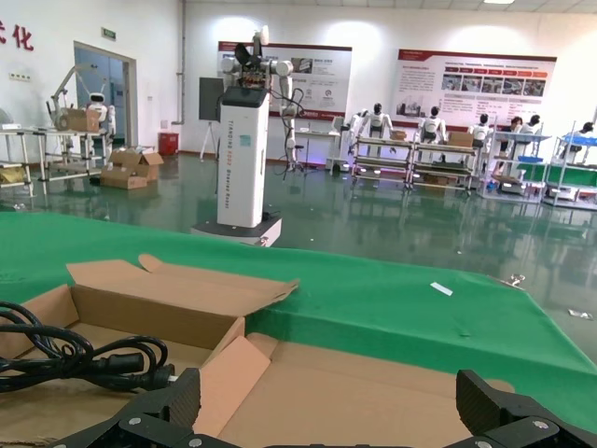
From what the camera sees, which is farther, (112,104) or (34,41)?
(112,104)

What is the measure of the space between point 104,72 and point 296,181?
342.2 centimetres

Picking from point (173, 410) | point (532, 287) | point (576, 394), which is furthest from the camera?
point (532, 287)

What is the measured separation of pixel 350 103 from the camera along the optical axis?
626.5 centimetres

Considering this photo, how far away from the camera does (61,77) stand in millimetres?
4911

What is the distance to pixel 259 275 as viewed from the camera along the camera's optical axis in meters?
0.692

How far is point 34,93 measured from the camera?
15.203ft

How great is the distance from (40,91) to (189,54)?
8.971 feet

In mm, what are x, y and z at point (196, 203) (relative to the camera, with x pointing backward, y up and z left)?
(-4148, 253, 1181)

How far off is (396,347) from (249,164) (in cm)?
218.1

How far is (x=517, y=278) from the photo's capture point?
2.753m

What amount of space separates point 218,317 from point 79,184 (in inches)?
197.08

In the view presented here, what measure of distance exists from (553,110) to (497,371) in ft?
22.142

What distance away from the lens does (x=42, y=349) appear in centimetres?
37.6

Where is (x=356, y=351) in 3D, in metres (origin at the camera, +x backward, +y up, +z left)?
(-0.480, -0.165, -0.074)

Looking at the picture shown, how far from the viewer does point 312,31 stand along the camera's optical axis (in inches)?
239.92

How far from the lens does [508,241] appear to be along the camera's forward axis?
3651mm

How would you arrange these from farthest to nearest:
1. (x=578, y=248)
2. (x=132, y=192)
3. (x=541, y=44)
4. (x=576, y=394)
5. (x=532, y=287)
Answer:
(x=541, y=44), (x=132, y=192), (x=578, y=248), (x=532, y=287), (x=576, y=394)

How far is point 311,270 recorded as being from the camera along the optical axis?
0.715 m

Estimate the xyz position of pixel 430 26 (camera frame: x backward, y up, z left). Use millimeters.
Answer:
(-5819, 3209, -2089)

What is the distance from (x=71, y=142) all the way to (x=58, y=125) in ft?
0.835

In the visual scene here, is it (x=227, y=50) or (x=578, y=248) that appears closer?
(x=578, y=248)

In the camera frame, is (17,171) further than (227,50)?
No
